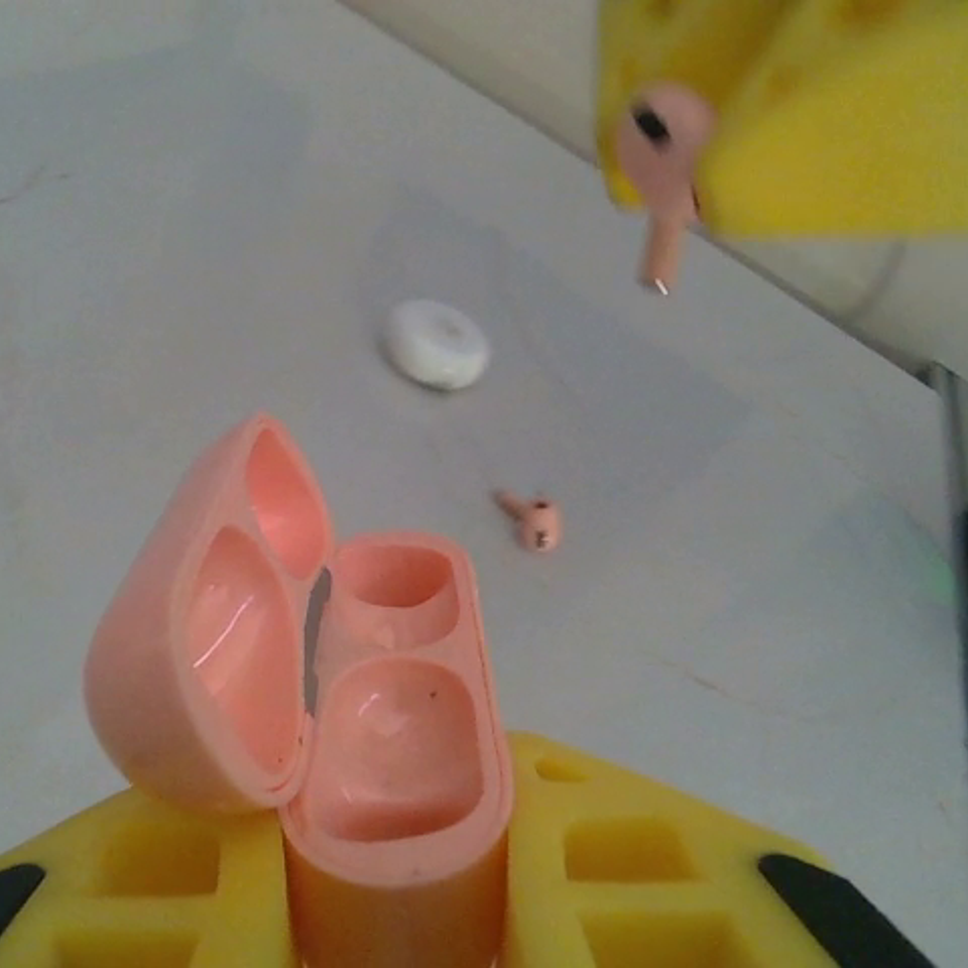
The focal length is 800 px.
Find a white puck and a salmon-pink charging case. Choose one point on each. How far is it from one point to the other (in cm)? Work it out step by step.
White puck: at (434, 343), depth ≈ 35.6 cm
Salmon-pink charging case: at (390, 781), depth ≈ 7.6 cm
Gap across the image ≈ 9.3 cm
Depth gap = 35.6 - 7.6 = 28.0 cm
Distance = √(gap across the image² + depth gap²) = √(9.3² + 28.0²) = 29.5 cm
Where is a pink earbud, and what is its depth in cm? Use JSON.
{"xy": [666, 126], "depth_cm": 11.5}
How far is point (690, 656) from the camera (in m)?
0.315
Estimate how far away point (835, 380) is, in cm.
54.6
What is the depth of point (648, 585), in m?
0.332
